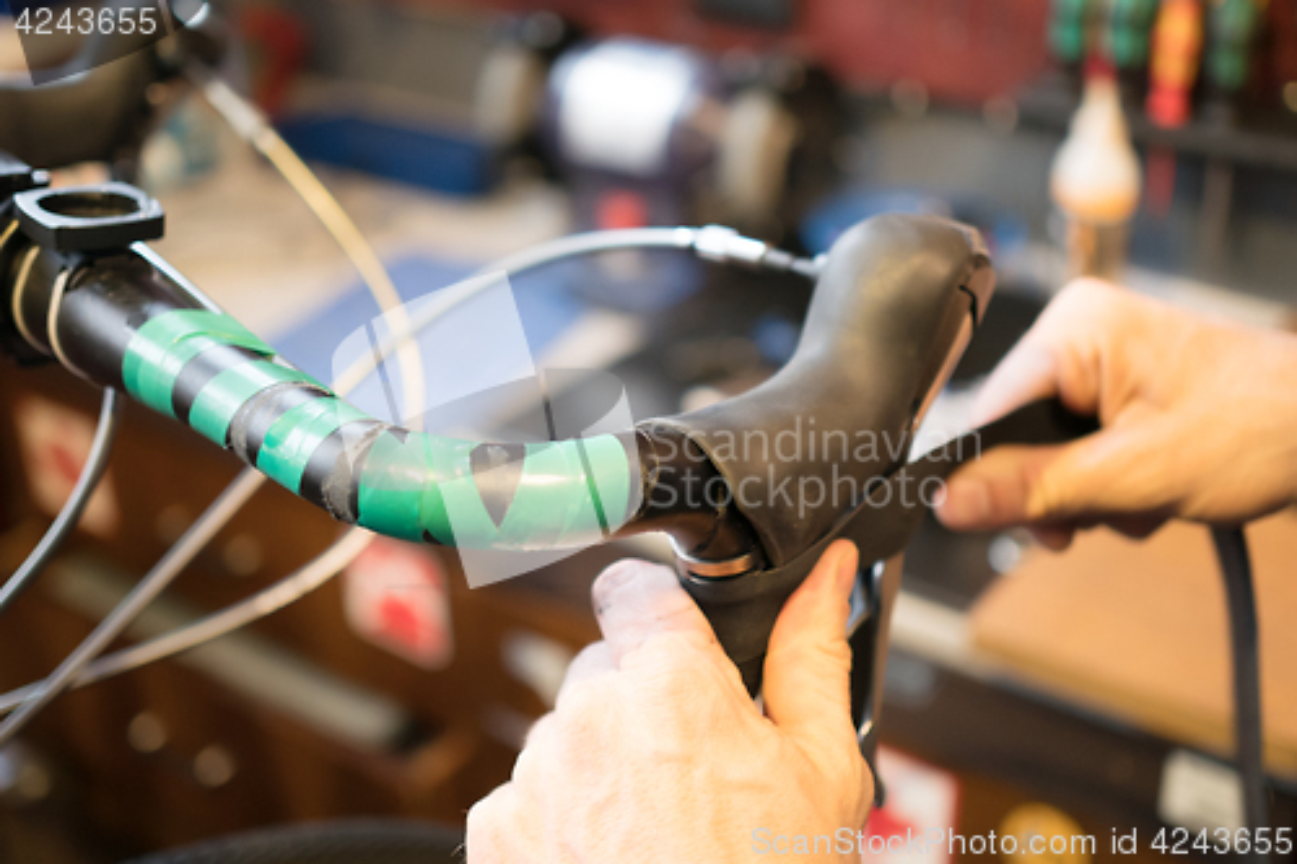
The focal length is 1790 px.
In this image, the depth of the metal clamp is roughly 0.552 m.
